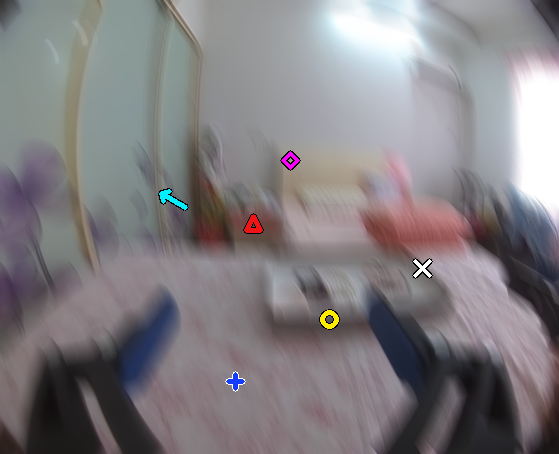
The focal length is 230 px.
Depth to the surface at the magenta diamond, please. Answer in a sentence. The camera sees the surface at the magenta diamond at a depth of 222.0 cm.
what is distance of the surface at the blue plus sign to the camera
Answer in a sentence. From the lens, the surface at the blue plus sign is about 21.5 cm away.
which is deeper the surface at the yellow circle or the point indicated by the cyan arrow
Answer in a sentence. Of the surface at the yellow circle and the point indicated by the cyan arrow, the one with the larger depth is the point indicated by the cyan arrow.
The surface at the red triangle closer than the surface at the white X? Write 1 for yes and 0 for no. 0
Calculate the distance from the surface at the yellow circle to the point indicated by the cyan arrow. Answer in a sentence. The estimated distance from the point indicated by the cyan arrow to the surface at the yellow circle is 154.0 cm.
